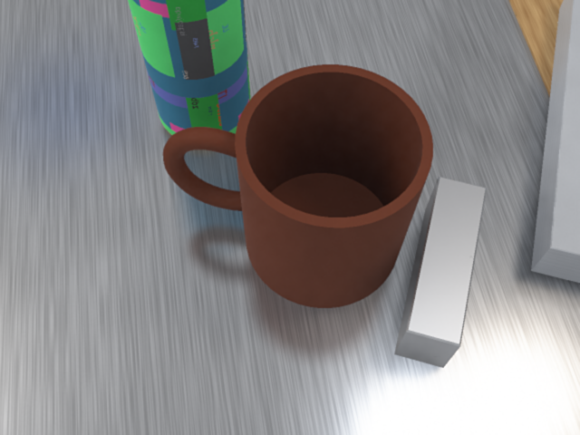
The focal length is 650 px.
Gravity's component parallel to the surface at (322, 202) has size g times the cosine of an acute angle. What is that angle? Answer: 90 degrees
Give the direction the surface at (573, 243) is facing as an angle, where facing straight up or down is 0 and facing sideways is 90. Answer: 0 degrees
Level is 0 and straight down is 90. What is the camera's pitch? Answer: 61 degrees
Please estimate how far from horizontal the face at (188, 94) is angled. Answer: 90 degrees
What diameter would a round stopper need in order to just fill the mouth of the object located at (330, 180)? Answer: 2.8 in
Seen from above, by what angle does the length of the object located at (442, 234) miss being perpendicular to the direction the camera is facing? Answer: 74 degrees
